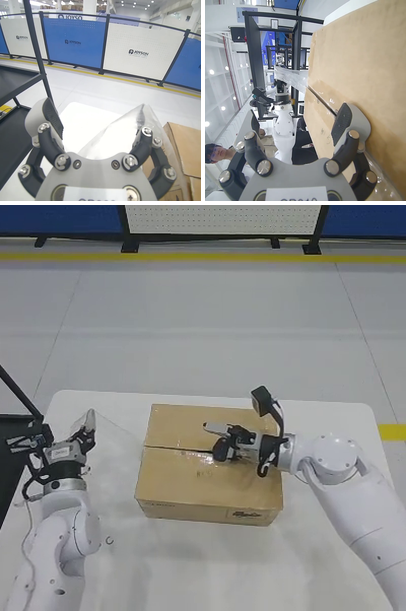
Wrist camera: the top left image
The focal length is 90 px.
Between the rack seen at (0,85) and the box seen at (191,145), the more distant from the lens is the rack.
Measured from the camera, point (159,30) is 1.62 m away.
Along the camera's viewing axis, point (11,58) is 2.43 m out.
